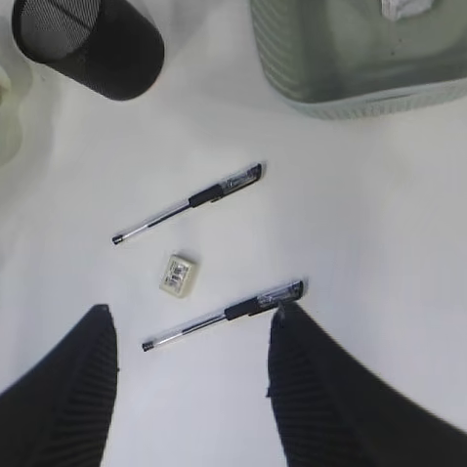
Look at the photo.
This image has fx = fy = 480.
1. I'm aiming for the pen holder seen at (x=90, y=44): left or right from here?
left
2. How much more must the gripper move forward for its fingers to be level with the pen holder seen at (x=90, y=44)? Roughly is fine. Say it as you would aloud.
twenty-seven centimetres
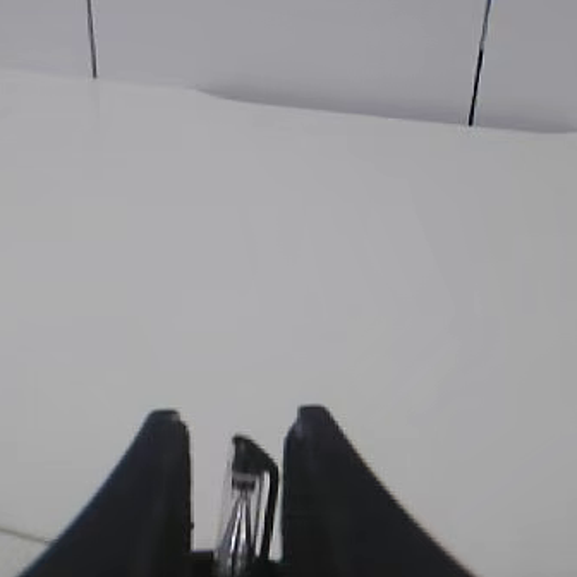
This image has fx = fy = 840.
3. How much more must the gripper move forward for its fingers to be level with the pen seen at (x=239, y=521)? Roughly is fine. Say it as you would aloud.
seven centimetres
